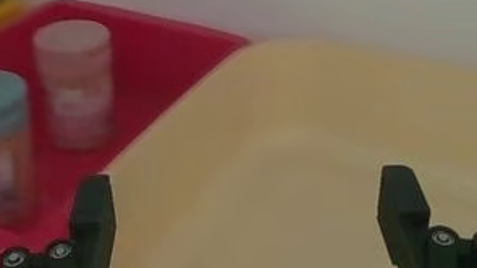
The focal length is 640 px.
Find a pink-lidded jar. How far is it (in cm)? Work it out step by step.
Location: (73, 49)
Opposite edges: (71, 20), (77, 149)
Size in the image = √((77 - 71)² + (149 - 20)²) = 129 px
True size ≈ 8.9 cm
Depth = focal length × true size / size in the image = 640 × 8.9 / 129 = 44.2 cm
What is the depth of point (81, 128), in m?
0.433
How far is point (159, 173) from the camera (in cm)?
34.6
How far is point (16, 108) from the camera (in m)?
0.351
